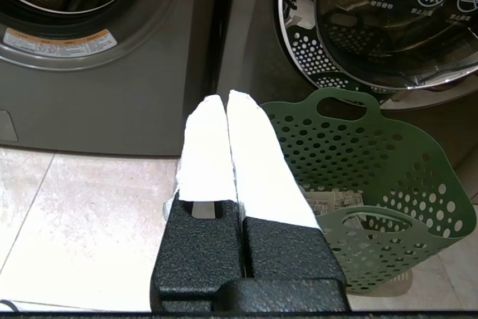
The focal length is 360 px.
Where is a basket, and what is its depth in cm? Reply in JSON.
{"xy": [372, 180], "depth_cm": 87.8}
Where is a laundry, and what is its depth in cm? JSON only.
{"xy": [327, 202], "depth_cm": 88.6}
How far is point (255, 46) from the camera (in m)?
0.745
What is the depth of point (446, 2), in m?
0.651
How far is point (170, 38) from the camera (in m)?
0.762
